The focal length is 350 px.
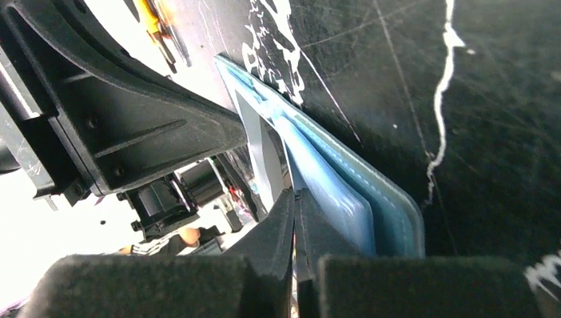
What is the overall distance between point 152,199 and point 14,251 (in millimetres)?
155

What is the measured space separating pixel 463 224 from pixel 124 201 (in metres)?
0.47

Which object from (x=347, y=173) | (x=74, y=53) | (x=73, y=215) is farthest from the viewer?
(x=73, y=215)

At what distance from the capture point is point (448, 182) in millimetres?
69

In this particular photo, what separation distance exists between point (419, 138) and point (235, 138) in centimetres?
14.0

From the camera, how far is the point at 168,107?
0.611 ft

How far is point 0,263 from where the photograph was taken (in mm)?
405

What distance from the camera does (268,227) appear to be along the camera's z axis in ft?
0.32

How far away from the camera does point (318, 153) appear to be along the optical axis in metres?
0.11

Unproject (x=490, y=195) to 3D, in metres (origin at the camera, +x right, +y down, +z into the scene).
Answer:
(0.038, 0.007, 0.060)

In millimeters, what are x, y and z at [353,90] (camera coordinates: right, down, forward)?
(18, -17, 84)

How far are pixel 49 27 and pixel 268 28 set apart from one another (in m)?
0.11

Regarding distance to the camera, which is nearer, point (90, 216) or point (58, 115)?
point (58, 115)

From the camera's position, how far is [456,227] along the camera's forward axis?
75mm

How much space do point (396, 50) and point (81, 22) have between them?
0.572 feet

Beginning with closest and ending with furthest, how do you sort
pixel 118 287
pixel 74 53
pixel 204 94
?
pixel 118 287 < pixel 74 53 < pixel 204 94

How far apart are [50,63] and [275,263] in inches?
6.08

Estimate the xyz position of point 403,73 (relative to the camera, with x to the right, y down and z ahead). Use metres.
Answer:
(0.024, -0.016, 0.064)

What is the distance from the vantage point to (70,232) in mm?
438

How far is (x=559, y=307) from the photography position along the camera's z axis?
59mm

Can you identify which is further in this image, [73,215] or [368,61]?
[73,215]

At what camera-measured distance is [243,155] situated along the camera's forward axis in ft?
1.07

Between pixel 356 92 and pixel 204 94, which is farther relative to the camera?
pixel 204 94
